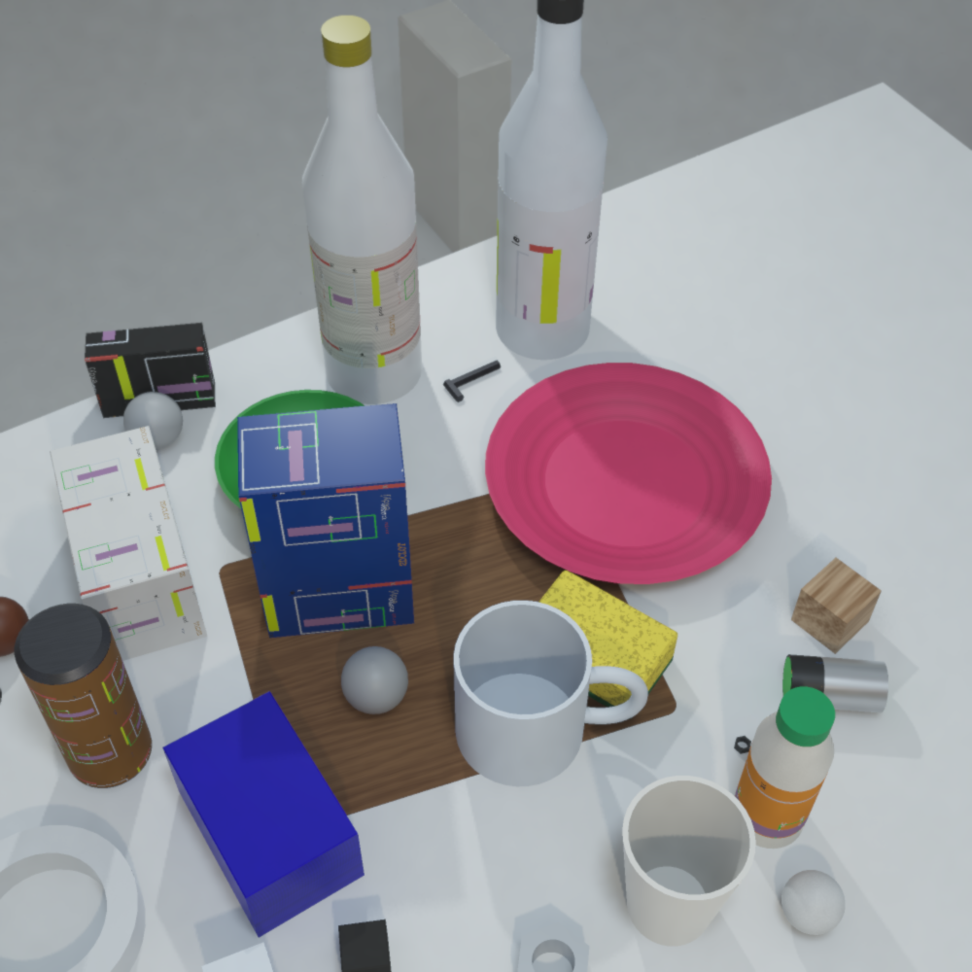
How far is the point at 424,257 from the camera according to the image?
2.407 metres

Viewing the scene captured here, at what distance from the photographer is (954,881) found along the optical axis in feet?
2.681

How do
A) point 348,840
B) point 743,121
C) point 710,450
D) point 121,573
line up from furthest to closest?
point 743,121
point 710,450
point 121,573
point 348,840

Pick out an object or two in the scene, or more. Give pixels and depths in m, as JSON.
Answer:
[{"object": "ball", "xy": [374, 679], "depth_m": 0.854}]

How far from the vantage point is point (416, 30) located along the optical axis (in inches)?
85.72

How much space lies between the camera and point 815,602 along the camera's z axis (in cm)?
89.9

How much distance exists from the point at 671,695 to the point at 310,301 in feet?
5.139

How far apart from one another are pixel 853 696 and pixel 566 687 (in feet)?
0.596

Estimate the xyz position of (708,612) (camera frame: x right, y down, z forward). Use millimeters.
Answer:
(152, 87, 935)

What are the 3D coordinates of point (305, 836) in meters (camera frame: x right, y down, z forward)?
(-0.101, 0.196, 0.768)

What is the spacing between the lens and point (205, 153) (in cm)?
258.3

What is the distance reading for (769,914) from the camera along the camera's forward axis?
0.804 metres

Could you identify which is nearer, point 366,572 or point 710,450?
point 366,572

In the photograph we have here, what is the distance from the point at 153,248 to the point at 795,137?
4.758ft

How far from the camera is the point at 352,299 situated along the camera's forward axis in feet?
3.172

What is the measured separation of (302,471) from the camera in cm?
80.9

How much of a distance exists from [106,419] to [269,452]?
275 mm

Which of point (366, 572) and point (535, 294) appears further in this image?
point (535, 294)
